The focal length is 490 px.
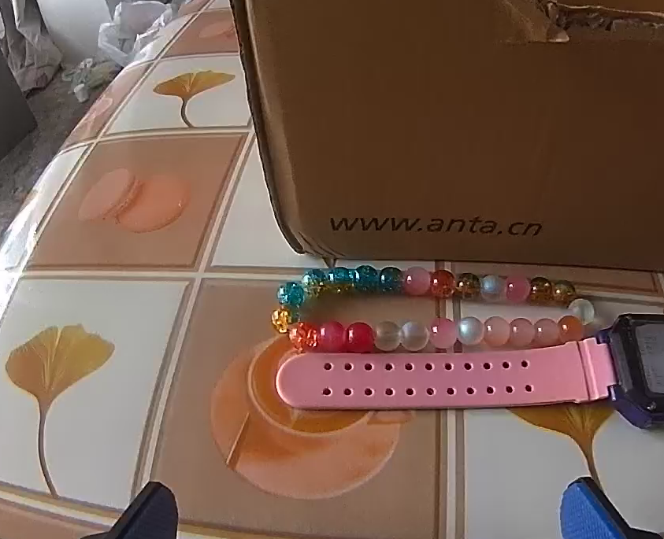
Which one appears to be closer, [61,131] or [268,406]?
[268,406]

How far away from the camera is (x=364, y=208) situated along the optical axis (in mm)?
181

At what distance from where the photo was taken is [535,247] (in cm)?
18.6

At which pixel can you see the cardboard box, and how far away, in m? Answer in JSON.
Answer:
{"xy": [564, 152], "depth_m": 0.151}

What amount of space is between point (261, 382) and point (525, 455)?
0.295 ft

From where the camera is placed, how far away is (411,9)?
0.387 ft

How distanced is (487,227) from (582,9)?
9.4 cm

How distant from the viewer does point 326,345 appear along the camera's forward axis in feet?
0.541

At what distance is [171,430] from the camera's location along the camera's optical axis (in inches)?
5.88

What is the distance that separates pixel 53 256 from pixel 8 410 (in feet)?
0.259

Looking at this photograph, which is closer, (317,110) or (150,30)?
(317,110)

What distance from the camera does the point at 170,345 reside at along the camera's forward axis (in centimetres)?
17.0

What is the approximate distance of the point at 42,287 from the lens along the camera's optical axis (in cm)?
19.6

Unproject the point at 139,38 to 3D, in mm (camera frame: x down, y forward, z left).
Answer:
(-766, 1355, 620)

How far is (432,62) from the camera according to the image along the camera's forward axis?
132 mm

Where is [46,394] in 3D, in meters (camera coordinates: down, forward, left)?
(0.043, 0.161, 0.112)

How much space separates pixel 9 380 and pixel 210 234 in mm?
107

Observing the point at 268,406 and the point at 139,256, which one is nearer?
the point at 268,406
